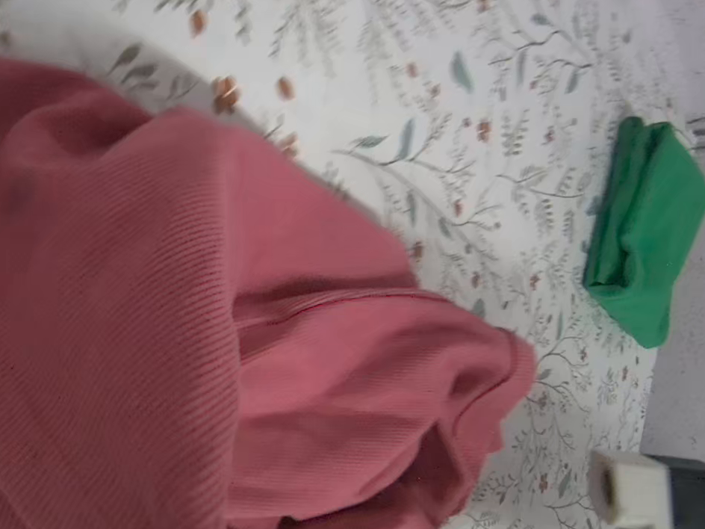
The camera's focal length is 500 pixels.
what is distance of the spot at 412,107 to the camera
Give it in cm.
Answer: Maybe 34.2 cm.
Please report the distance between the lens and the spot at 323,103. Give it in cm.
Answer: It's roughly 27.9 cm from the lens.
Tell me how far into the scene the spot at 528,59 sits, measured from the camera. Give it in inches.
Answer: Maybe 18.0 in.
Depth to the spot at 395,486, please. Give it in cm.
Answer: The spot at 395,486 sits about 30.0 cm away.
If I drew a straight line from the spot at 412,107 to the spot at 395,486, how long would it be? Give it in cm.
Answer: Straight line: 21.1 cm.
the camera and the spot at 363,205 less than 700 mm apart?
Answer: yes
